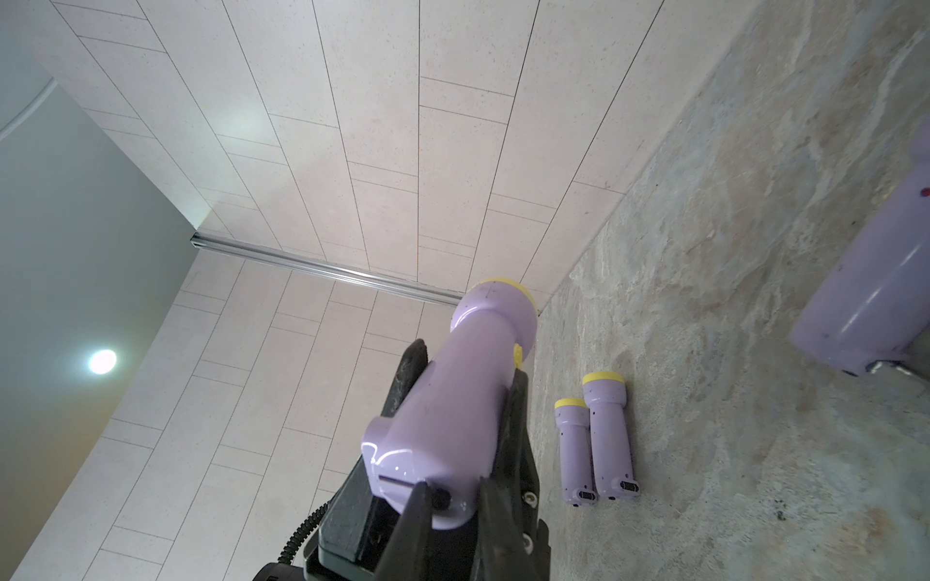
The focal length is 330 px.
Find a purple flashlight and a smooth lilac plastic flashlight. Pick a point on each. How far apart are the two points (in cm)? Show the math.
Purple flashlight: at (434, 444), depth ≈ 10.0 cm
Smooth lilac plastic flashlight: at (605, 388), depth ≈ 37.1 cm
Difference across the image ≈ 18.8 cm
Depth difference = 37.1 - 10.0 = 27.1 cm
Distance = √(difference across the image² + depth difference²) = √(18.8² + 27.1²) = 33.0 cm
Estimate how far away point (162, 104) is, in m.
0.559
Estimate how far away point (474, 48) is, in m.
0.395
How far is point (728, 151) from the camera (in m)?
0.297
